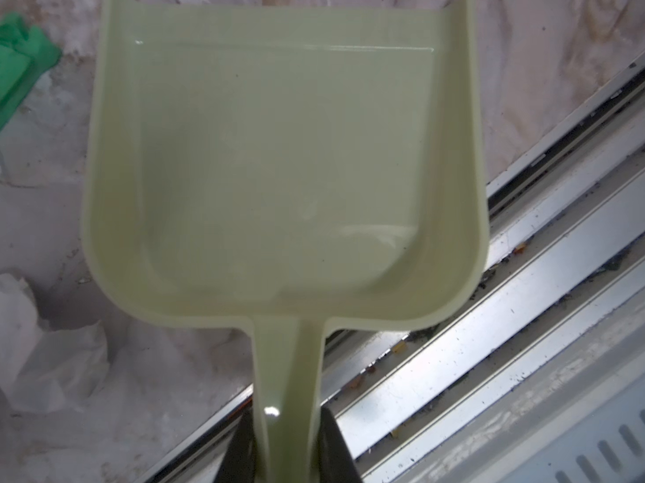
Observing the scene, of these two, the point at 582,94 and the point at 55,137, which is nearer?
the point at 55,137

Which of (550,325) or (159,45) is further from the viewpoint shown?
(550,325)

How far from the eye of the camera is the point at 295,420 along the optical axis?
0.077m

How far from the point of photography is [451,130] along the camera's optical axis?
0.387 ft

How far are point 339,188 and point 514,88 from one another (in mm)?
82

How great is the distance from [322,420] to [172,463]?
10.0 cm

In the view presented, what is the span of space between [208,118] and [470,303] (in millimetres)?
131

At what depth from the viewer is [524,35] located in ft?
0.440

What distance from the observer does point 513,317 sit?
0.141 metres

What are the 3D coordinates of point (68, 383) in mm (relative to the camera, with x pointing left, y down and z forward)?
(93, 48, 95)

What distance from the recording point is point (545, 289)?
0.142 metres

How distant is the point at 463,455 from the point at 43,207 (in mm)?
210

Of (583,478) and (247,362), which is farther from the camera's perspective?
(583,478)

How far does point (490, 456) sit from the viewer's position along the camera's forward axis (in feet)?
0.463

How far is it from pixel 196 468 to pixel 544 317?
0.553ft

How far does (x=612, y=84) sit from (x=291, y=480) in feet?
0.592

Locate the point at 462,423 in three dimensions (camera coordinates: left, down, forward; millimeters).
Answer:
(-62, 77, 140)

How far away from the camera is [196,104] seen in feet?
0.361

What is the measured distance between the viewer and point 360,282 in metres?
0.112

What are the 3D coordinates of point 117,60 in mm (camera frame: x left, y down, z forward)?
(73, -60, 100)

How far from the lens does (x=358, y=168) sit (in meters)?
0.118
